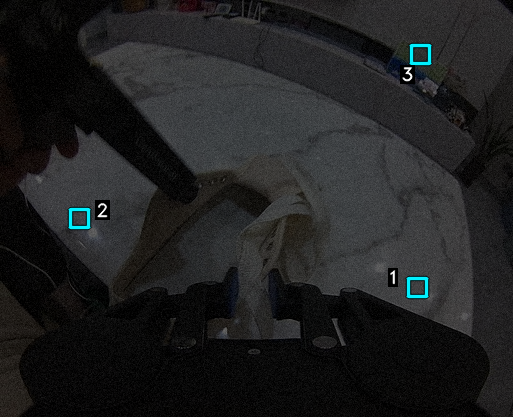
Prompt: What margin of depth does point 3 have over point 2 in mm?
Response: 770 mm.

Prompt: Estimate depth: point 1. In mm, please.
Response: 277 mm.

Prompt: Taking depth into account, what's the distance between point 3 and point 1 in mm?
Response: 1619 mm.

